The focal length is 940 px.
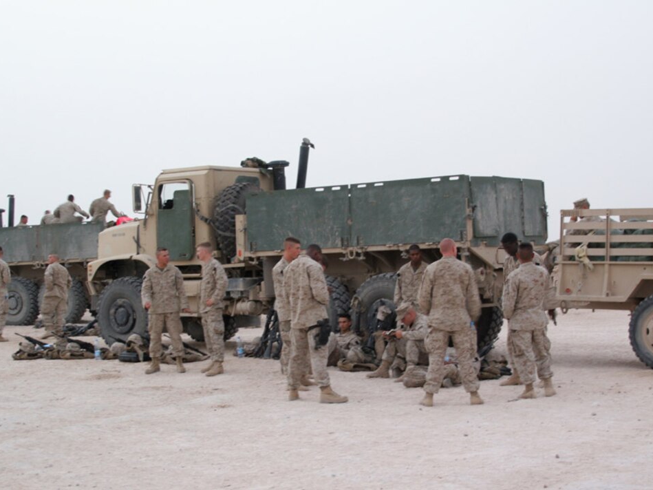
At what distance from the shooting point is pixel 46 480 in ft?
20.9

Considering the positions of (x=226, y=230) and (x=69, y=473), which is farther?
(x=226, y=230)

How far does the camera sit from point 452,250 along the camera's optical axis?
908 cm

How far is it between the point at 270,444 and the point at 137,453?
1.01 meters

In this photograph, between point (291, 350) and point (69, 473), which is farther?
point (291, 350)

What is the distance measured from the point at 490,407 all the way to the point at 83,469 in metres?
3.88

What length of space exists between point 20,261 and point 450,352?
13.3m

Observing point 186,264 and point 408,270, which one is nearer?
point 408,270

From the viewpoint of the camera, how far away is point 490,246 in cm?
1194

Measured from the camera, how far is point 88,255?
2052 cm

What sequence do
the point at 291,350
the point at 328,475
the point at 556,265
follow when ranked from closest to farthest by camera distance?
1. the point at 328,475
2. the point at 291,350
3. the point at 556,265

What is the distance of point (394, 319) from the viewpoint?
11541 mm

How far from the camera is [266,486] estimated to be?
235 inches

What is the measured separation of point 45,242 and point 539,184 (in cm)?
1240

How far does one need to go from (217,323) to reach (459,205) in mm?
3385

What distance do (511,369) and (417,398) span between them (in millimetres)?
1535

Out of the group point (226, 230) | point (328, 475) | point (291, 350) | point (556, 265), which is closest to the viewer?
point (328, 475)

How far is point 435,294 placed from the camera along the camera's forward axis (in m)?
9.03

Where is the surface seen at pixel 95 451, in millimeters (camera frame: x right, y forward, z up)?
(-1775, 7255, -1587)

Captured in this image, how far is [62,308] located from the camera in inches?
641

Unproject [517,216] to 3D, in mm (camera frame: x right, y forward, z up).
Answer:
(2544, 12637, 381)

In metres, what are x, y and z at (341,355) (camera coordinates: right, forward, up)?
(0.20, 12.21, -1.43)

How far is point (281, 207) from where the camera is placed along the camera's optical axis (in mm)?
13432
